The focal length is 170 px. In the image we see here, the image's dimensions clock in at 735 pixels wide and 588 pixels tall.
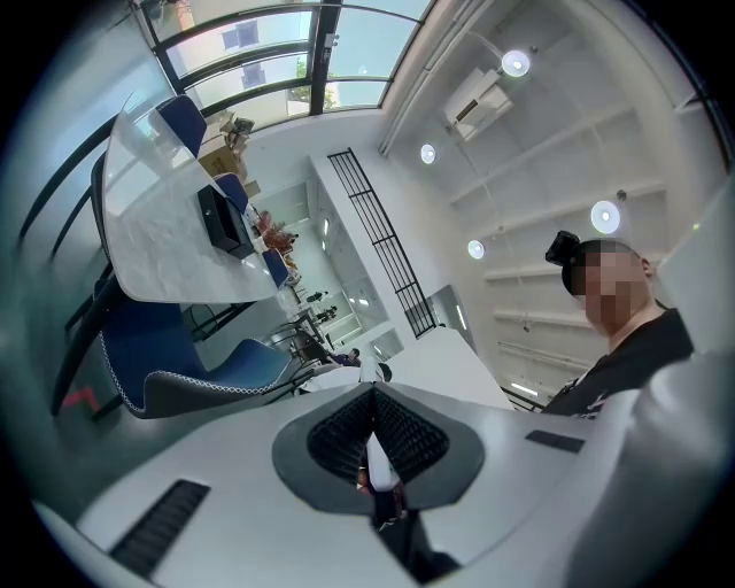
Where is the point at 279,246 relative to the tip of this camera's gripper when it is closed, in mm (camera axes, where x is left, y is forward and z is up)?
(602, 942, 386)

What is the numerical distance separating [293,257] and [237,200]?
5717 mm

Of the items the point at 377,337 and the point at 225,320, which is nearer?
the point at 225,320

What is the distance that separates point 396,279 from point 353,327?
2.379m

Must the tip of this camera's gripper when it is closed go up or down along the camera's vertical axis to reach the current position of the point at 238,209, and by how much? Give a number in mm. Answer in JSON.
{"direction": "up", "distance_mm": 471}

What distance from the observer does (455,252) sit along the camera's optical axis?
5.054 metres

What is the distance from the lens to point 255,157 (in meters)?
3.045

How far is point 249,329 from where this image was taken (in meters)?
1.969

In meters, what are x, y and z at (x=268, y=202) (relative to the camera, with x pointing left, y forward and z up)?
(3.281, 4.768, 3.044)

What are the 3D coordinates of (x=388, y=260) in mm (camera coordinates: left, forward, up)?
(-525, 4744, 1014)

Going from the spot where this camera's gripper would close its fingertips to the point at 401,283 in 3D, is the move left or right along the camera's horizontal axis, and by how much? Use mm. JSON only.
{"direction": "right", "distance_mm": 883}

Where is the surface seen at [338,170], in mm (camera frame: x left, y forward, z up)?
(904, 4319, 3624)

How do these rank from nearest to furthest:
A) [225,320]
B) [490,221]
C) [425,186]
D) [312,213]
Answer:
1. [225,320]
2. [490,221]
3. [425,186]
4. [312,213]

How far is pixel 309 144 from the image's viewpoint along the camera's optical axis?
3.526 meters

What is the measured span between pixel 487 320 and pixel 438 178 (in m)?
5.157

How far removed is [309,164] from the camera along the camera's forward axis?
13.992ft

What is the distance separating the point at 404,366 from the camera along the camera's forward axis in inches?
147.01

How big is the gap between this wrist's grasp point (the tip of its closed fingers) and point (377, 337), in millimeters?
4712

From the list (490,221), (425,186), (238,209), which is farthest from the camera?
(425,186)

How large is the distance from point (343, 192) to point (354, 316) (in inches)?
155.65

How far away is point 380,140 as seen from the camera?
4.416 m

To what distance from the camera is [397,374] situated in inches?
140.07

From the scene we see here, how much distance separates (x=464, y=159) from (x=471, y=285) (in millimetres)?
3853

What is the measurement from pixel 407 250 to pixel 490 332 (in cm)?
428.7

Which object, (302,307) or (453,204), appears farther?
(302,307)

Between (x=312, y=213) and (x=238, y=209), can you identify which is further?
(x=312, y=213)

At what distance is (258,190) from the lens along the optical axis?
4015mm
